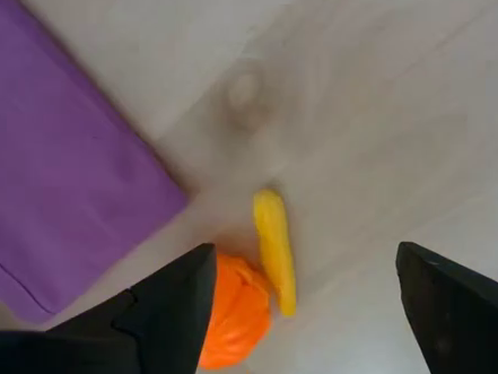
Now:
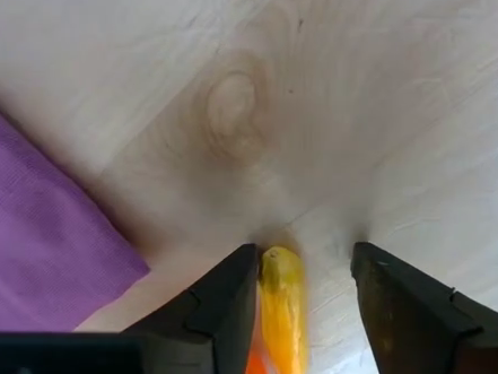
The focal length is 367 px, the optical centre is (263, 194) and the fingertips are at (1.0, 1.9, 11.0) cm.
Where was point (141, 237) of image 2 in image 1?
[185, 183]
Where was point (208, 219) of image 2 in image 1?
[229, 172]
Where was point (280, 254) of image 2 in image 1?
[267, 195]
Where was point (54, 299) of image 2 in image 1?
[128, 224]
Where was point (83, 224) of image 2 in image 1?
[149, 173]
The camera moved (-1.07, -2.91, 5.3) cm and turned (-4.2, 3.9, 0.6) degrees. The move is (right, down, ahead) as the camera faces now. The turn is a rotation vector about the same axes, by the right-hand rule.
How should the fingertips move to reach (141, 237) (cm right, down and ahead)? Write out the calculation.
In image 1: (185, 183)
Lens distortion: small
With the camera's turn undone = (185, 183) rotated by (4.2, -3.9, -0.6) degrees = (158, 157)
Disparity in y = 157 - 237 = -80 px
Pixels from centre = 157 - 194 = -37 px
Depth = (focal length * move down - pixels from centre * move ahead) / disparity = (367 * (-2.91) - (-37) * 5.3) / (-80) = (-1067.97 - (-196.1)) / (-80) = -871.87 / (-80) = 10.9 cm
Right of the camera = (x - centre x) * depth / focal length = (141 - 263) * 10.9 / 367 = -3.6 cm
Down from the camera = (y - centre y) * depth / focal length = (237 - 194) * 10.9 / 367 = 1.3 cm
From the fingertips = (right, down, depth) - fingertips = (-3.6, 1.3, 10.9) - (1.0, 1.9, 11.0) = (-4.6, -0.6, -0.1) cm
Between the fingers? maybe
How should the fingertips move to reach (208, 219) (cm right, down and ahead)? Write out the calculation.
In image 1: (229, 172)
Lens distortion: small
With the camera's turn undone = (229, 172) rotated by (4.2, -3.9, -0.6) degrees = (203, 145)
Disparity in y = 145 - 219 = -74 px
Pixels from centre = 145 - 194 = -49 px
Depth = (focal length * move down - pixels from centre * move ahead) / disparity = (367 * (-2.91) - (-49) * 5.3) / (-74) = (-1067.97 - (-259.7)) / (-74) = -808.27 / (-74) = 10.9 cm
Right of the camera = (x - centre x) * depth / focal length = (208 - 263) * 10.9 / 367 = -1.6 cm
Down from the camera = (y - centre y) * depth / focal length = (219 - 194) * 10.9 / 367 = 0.7 cm
From the fingertips = (right, down, depth) - fingertips = (-1.6, 0.7, 10.9) - (1.0, 1.9, 11.0) = (-2.6, -1.2, -0.1) cm
Between the fingers? maybe
